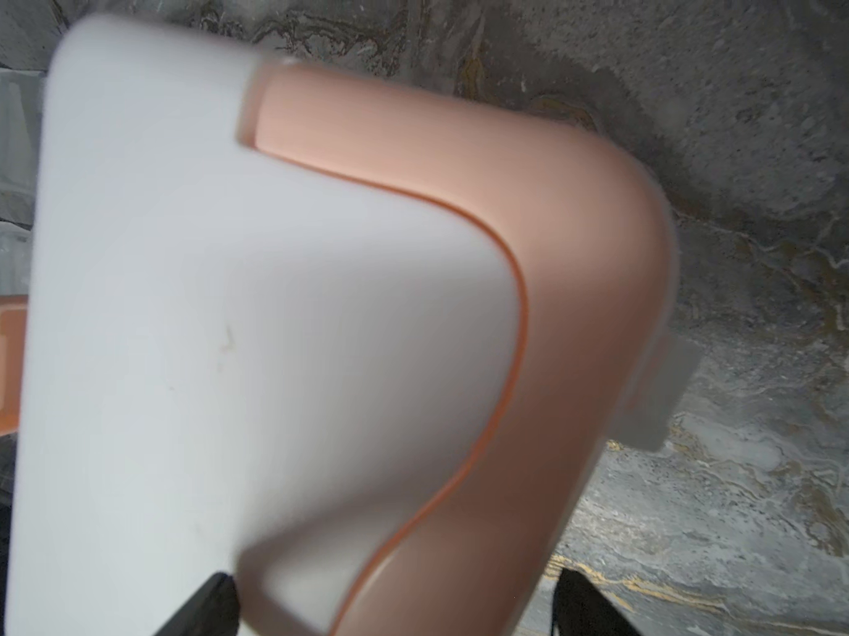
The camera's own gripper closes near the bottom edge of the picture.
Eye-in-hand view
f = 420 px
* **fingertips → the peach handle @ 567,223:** 8 centimeters
